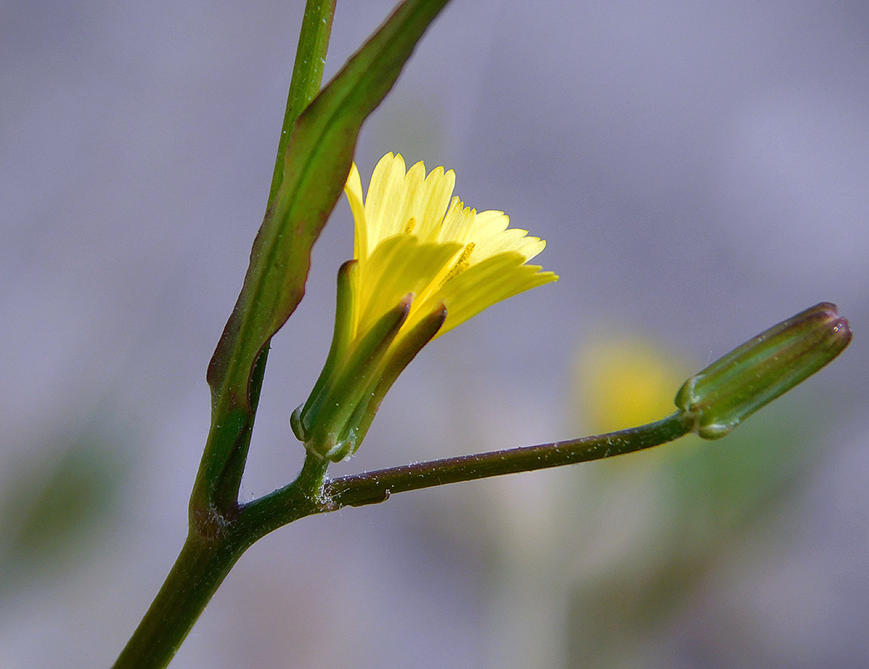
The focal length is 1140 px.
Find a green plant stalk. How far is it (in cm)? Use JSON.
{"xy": [462, 470], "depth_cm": 4.8}
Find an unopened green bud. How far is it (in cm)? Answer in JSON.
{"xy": [762, 370], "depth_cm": 5.1}
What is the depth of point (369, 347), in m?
0.049
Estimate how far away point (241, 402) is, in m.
0.048
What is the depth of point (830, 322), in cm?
5.1
